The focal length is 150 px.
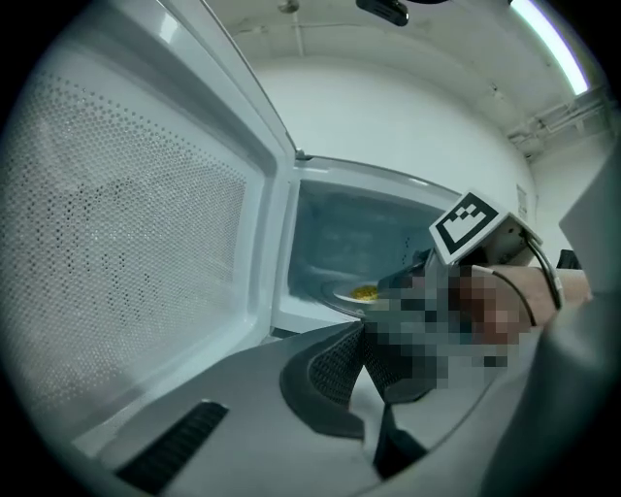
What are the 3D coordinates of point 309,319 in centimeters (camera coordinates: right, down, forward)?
(-0.7, 10.1, 19.3)

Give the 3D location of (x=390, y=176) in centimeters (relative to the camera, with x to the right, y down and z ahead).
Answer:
(9.8, -9.2, 16.5)

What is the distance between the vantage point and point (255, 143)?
93 millimetres

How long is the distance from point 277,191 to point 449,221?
7.01 inches

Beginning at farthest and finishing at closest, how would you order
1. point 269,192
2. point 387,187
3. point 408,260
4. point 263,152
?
point 408,260 → point 387,187 → point 269,192 → point 263,152

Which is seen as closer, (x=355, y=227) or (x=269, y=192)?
(x=269, y=192)

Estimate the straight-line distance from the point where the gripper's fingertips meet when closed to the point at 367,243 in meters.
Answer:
0.372

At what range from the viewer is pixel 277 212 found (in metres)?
0.150

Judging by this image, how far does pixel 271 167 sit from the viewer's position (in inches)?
4.83

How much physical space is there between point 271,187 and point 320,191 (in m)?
0.084

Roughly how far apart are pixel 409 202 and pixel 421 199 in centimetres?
1.7

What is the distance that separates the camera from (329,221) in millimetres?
440

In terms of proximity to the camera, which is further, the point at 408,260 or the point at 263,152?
the point at 408,260

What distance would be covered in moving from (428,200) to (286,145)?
0.623 feet

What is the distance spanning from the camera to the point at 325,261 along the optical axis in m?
0.451

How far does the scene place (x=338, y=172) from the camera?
0.172 meters

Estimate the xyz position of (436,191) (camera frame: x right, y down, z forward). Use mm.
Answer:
(168, -77, 160)

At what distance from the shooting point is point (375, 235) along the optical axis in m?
0.436

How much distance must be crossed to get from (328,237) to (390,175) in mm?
291

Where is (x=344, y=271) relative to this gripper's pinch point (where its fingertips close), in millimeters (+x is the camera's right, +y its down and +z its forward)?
(89, 21, 340)

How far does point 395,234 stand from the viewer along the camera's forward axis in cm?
42.8

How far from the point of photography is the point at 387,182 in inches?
6.57

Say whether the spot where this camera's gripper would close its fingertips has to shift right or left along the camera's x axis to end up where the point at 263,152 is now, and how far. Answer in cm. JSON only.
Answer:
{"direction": "left", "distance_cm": 5.0}

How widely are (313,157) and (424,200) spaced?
158mm

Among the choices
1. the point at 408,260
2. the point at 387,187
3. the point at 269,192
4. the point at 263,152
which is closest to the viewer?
the point at 263,152

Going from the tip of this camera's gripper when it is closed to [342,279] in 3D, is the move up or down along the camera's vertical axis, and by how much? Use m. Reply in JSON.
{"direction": "down", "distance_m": 0.040}
